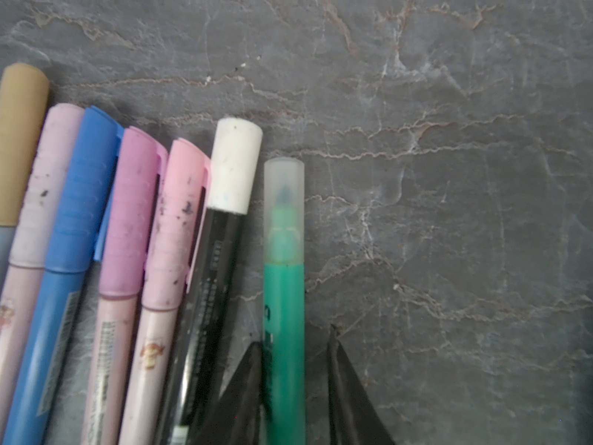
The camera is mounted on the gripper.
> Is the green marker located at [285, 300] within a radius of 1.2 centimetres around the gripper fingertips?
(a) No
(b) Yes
(a) No
